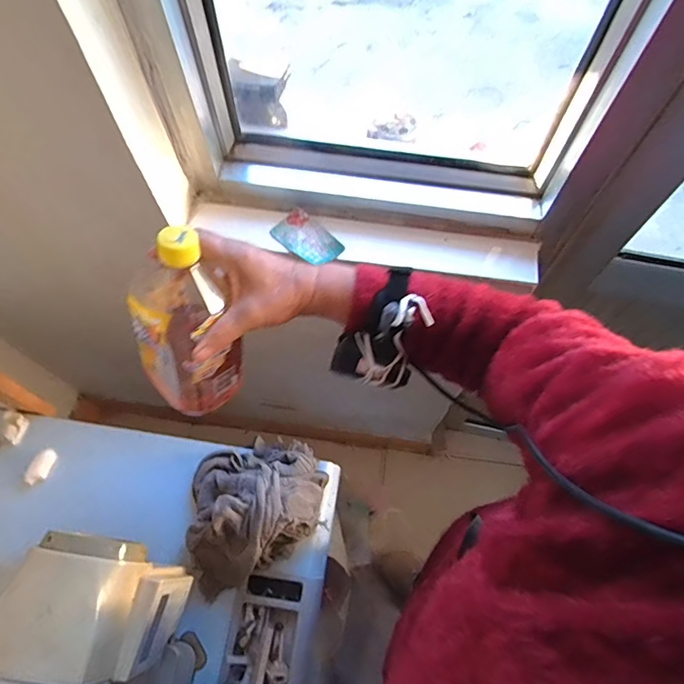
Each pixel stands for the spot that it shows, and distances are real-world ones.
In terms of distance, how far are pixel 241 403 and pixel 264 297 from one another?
926mm

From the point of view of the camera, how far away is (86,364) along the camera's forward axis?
3.867ft

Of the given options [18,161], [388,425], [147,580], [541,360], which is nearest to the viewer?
[541,360]

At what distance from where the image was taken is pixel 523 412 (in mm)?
341

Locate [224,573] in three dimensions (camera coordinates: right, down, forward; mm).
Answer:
(-142, 280, 567)

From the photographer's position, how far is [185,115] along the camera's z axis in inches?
20.03

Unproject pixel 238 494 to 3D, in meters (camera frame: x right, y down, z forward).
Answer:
(-0.125, 0.184, 0.566)

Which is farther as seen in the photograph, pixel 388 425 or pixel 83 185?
pixel 388 425

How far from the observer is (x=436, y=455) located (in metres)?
1.409

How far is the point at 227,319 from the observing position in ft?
1.295

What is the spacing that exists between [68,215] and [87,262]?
91 mm

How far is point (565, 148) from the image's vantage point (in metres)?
0.523

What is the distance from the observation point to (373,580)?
4.040 feet

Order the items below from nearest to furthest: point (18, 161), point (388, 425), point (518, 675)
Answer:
1. point (518, 675)
2. point (18, 161)
3. point (388, 425)

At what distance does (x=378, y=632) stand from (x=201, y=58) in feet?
4.050

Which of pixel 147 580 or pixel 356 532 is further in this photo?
pixel 356 532

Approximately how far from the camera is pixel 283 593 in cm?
58.4

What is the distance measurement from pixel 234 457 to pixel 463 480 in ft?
2.848

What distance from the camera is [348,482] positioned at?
1.332 meters

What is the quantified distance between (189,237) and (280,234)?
0.238 meters

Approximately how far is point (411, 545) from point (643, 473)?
3.696 feet

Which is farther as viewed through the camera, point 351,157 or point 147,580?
point 351,157

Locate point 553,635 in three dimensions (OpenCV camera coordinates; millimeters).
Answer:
(96, 134, 213)
